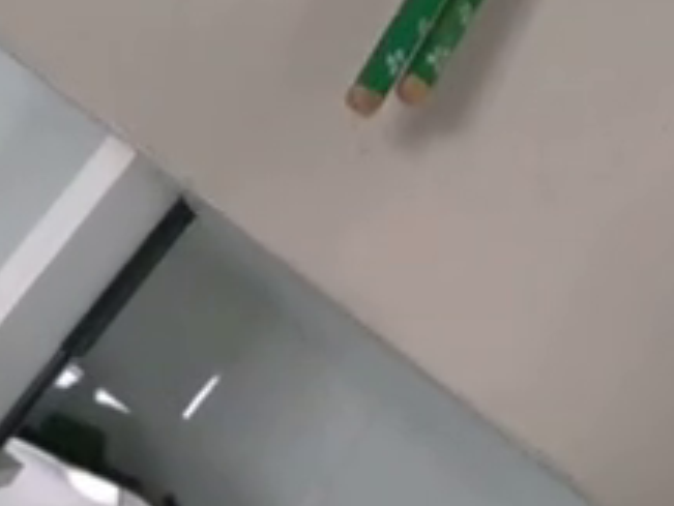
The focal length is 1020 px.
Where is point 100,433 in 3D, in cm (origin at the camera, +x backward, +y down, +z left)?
(-101.3, 18.3, 23.9)

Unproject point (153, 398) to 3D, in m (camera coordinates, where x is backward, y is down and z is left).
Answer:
(-1.019, 0.149, 0.186)

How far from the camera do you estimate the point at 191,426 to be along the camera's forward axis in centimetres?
101.7

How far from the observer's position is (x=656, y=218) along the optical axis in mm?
262

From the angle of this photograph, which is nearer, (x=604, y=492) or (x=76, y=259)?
(x=604, y=492)

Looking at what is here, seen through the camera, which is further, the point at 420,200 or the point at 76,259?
the point at 76,259

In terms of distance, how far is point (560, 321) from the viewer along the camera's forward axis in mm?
254

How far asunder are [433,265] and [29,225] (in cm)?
46.7

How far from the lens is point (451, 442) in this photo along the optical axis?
1.028 metres

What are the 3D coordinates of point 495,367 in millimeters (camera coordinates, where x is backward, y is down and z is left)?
(-250, 28, -38)

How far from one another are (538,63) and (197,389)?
2.628ft

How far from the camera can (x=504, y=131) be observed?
263mm

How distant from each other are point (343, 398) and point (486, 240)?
0.791 metres

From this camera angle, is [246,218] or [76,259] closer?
[246,218]

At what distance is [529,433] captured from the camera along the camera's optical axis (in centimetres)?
24.8

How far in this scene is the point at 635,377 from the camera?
9.97 inches

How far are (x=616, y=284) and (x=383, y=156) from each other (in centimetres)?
6.6

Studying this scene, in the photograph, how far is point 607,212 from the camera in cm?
26.1

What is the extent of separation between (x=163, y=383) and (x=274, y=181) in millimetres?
797

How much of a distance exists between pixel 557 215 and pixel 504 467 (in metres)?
0.811

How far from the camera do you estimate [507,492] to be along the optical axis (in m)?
1.020
